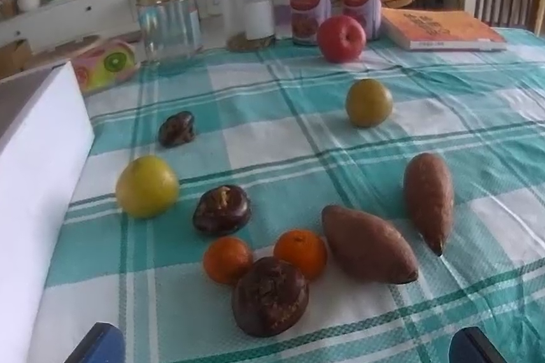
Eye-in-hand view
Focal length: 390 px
- Before I pick it up, is the dark brown round fruit at 270,295 wider than 90 millimetres? Write 1 for yes and 0 for no.
= 0
- If you measured from the camera, would the dark brown round fruit at 270,295 or the big yellow fruit at 146,186 be closer?
= dark brown round fruit
- How far is the dark brown round fruit at 270,295 to the big yellow fruit at 146,186, in mm? Digits only.
= 137
